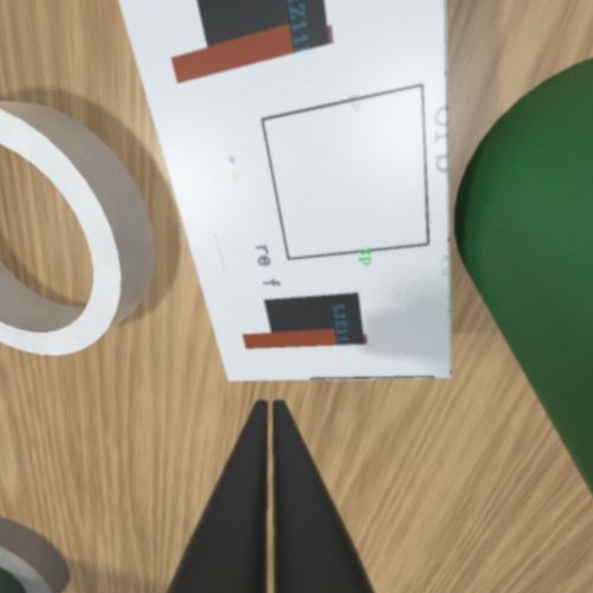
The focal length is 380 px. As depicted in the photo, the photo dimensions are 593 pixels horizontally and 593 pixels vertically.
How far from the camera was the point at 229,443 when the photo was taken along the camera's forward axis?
0.20 m

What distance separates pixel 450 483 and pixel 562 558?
0.215 ft

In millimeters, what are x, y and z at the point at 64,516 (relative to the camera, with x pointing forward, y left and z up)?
(259, 161, -153)

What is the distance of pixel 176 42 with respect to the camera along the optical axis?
0.10 metres

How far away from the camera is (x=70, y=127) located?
13.2 cm

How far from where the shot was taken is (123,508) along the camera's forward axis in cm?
24.0

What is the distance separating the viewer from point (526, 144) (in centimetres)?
8.3

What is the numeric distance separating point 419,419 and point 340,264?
0.09m

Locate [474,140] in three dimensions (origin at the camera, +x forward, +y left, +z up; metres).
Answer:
(0.117, -0.054, 0.048)

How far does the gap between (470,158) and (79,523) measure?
1.044 ft

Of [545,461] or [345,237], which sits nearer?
[345,237]

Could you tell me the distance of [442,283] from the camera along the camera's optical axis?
0.11 metres

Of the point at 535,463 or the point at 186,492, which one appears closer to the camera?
the point at 535,463

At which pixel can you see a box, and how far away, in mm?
(305, 156), 101 mm

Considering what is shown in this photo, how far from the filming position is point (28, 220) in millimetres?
161

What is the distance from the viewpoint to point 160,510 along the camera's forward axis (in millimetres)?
232

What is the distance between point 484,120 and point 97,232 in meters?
0.13
